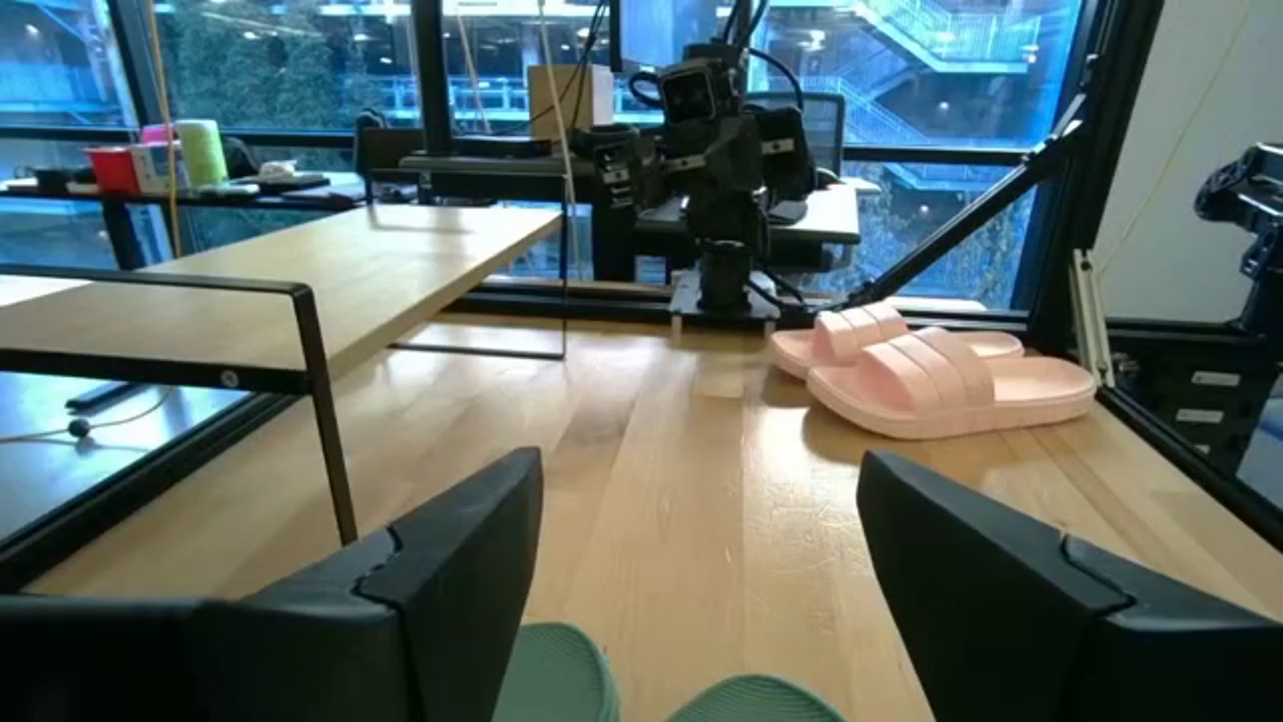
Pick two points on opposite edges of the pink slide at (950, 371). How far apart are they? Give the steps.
Real size ~ 8.7 cm
Edges: (945, 332), (958, 433)
Size in the image = sqrt((958 - 945)**2 + (433 - 332)**2) = 102 px
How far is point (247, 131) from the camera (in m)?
2.760
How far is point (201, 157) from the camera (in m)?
2.006
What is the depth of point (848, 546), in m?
0.389
